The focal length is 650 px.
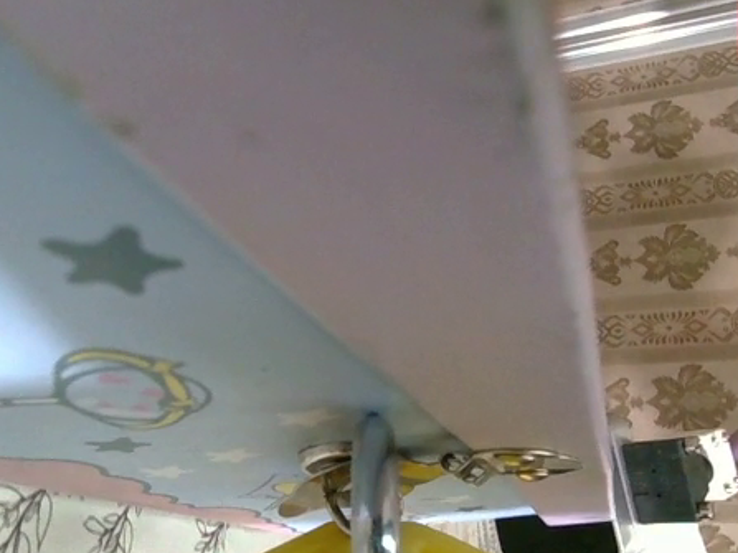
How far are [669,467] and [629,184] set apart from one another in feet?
1.787

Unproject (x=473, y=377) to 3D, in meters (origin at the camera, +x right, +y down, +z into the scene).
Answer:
(0.011, 0.011, 0.067)

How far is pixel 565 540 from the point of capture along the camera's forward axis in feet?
0.592

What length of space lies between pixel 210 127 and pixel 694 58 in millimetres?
768

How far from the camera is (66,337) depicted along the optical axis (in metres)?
0.058

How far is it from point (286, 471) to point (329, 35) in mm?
73

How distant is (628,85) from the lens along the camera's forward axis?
0.704 m

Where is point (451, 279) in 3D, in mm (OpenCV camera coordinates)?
(7, 0, 53)

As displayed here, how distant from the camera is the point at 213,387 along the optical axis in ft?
0.224

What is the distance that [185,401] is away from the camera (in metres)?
0.071

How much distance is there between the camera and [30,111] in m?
0.038

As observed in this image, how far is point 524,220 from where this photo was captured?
0.157 feet

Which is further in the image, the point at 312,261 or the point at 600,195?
the point at 600,195

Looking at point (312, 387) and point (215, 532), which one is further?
point (215, 532)

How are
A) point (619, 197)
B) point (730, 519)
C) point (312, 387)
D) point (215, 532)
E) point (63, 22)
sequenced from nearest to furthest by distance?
point (63, 22) → point (312, 387) → point (215, 532) → point (730, 519) → point (619, 197)

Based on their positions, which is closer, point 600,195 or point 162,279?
point 162,279

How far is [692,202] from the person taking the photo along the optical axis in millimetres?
635

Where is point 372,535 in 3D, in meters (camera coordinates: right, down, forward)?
(0.000, 0.027, 0.065)

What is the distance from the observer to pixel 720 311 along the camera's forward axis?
1.937 feet

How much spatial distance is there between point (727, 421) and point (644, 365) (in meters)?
0.083

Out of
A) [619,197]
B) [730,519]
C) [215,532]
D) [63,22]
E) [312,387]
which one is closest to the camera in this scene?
[63,22]
